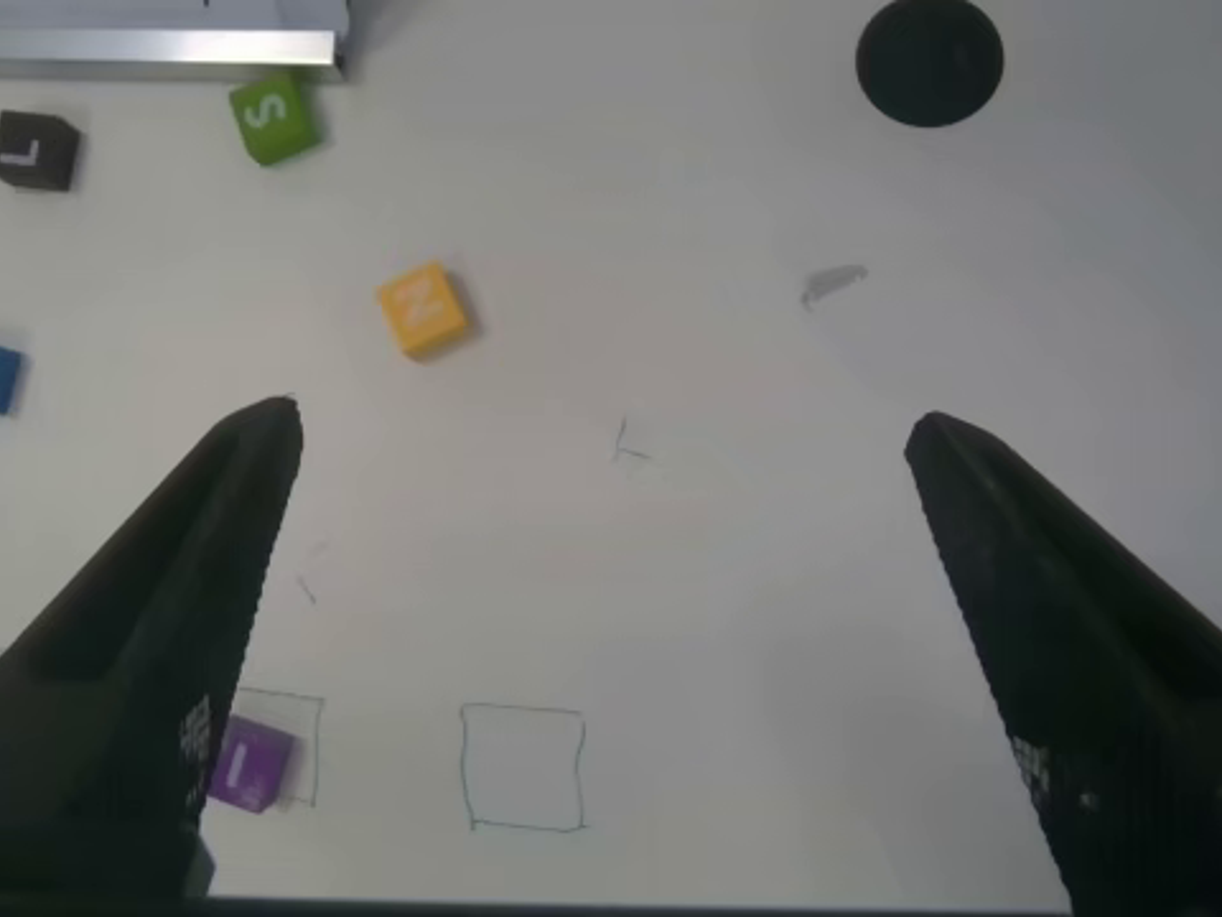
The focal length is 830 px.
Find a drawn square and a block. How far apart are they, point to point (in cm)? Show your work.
Drawn square: at (525, 742), depth ≈ 33.3 cm
Block: at (31, 151), depth ≈ 36.1 cm
Gap across the image ≈ 33.2 cm
Depth gap = 36.1 - 33.3 = 2.8 cm
Straight-line distance = √(gap across the image² + depth gap²) = √(33.2² + 2.8²) = 33.3 cm
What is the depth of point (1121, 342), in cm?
32.5
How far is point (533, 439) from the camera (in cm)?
34.4
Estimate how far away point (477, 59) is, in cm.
36.2
